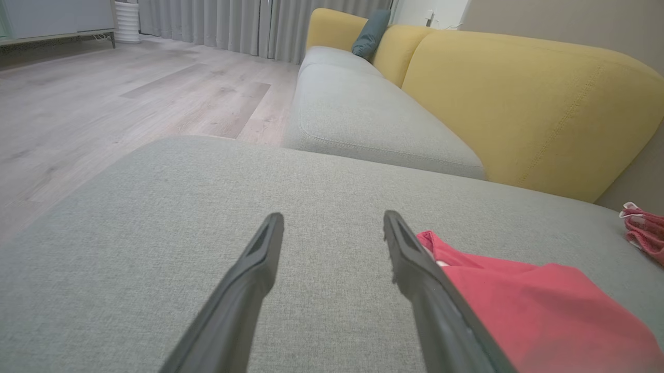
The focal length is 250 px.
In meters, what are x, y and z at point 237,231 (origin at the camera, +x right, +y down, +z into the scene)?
(-0.096, 0.034, 0.256)

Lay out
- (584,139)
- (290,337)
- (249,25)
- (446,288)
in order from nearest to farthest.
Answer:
(446,288)
(290,337)
(584,139)
(249,25)

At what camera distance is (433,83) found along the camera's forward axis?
118.6 centimetres

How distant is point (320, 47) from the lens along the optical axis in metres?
2.334

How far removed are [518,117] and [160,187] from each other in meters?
0.840

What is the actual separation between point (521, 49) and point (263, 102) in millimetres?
1523

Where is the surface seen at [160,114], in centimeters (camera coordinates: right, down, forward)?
(-91.5, -44.5, 132.3)

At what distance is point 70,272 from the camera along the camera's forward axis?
0.638 feet

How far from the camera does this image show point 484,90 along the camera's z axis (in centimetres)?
83.2

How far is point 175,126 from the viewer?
4.073 ft

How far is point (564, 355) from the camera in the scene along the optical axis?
0.183m

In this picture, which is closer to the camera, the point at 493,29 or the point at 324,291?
the point at 324,291

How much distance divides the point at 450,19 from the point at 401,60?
52.2cm

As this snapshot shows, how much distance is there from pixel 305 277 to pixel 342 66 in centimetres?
154.3

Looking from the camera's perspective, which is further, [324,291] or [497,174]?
[497,174]

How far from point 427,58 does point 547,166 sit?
917 mm

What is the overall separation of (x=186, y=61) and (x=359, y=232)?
286.8cm

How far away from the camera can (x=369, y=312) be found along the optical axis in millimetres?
212

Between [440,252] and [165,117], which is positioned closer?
[440,252]

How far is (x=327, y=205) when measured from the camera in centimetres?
31.6

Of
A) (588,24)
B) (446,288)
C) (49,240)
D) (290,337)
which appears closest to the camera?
(446,288)

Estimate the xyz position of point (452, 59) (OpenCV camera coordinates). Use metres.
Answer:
(0.510, -0.589, 1.058)

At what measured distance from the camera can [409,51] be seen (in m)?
1.544
